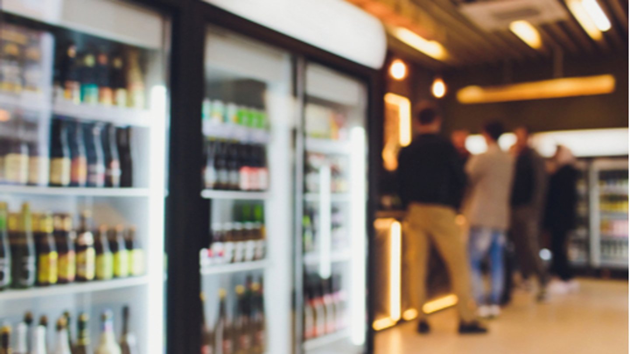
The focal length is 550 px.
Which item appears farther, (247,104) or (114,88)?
(247,104)

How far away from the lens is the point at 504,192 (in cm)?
466

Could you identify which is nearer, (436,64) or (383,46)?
(383,46)

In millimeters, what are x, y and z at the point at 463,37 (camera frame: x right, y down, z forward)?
(1778, -1661, 6605)

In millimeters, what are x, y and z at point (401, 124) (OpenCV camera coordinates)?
(1064, -638, 6777)

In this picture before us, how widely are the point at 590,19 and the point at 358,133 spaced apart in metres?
4.16

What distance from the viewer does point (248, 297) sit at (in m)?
2.98

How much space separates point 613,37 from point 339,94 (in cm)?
513

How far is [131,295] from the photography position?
229 centimetres

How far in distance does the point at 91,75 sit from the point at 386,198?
3000 millimetres

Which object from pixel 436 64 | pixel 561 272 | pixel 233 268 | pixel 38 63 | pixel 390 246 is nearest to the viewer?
pixel 38 63

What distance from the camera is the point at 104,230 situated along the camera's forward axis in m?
2.40

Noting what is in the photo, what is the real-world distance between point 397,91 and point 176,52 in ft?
16.4

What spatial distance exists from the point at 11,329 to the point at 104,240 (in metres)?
0.48

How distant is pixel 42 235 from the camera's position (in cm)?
217

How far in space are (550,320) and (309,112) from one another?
2.93m

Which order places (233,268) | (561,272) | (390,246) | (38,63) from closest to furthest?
(38,63) < (233,268) < (390,246) < (561,272)

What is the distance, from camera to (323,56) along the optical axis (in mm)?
2711

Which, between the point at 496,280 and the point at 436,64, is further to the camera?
the point at 436,64

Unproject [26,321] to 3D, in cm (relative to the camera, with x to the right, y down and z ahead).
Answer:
(-109, 55, 210)

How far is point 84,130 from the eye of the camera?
238 cm

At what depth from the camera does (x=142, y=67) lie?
225 centimetres

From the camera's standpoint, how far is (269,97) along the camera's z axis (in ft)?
9.33
